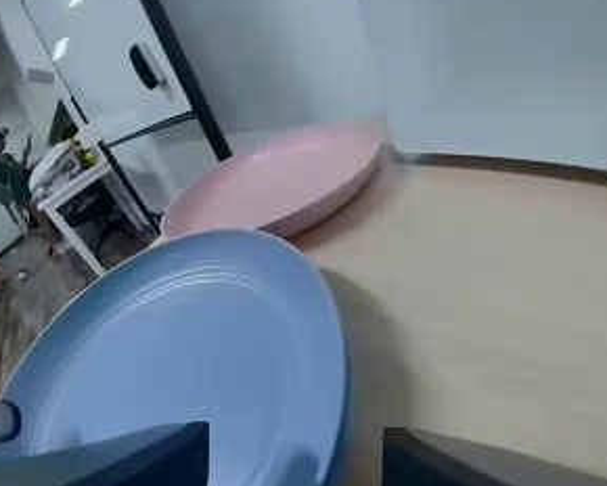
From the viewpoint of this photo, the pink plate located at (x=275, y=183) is 38 centimeters away.
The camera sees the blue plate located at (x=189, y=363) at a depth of 14 centimeters.
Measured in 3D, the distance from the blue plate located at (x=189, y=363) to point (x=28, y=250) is 501 centimeters.
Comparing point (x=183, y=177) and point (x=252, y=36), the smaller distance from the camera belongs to point (x=252, y=36).
